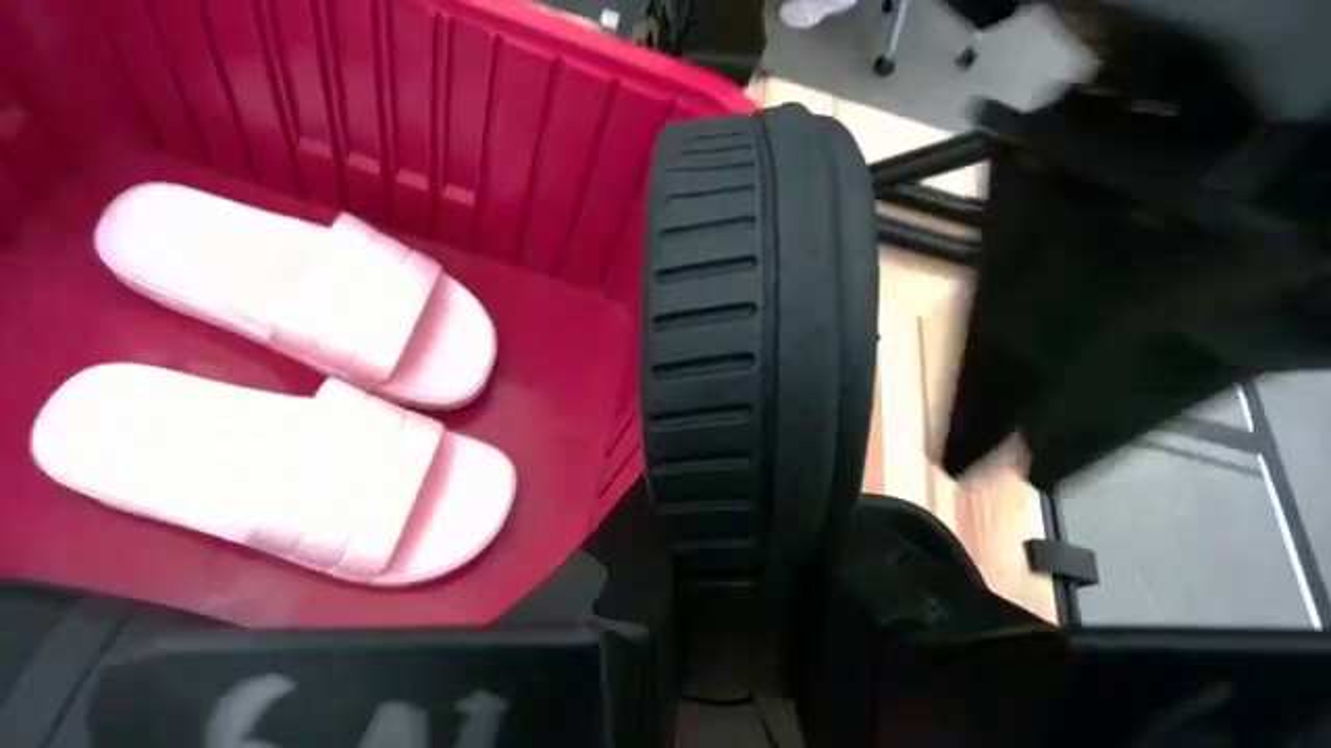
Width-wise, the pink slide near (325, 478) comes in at 8.7 centimeters.
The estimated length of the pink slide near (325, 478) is 25.0 centimeters.
